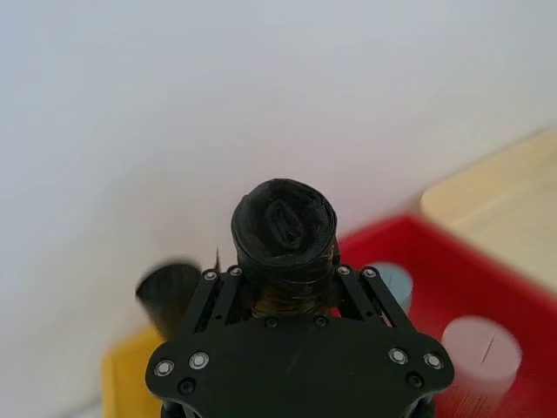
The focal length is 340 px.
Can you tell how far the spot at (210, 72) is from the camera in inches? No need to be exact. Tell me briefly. It's 11 inches away.
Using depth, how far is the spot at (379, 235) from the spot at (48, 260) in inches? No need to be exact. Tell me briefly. 13 inches
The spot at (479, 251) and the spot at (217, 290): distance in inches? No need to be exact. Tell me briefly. About 12 inches.
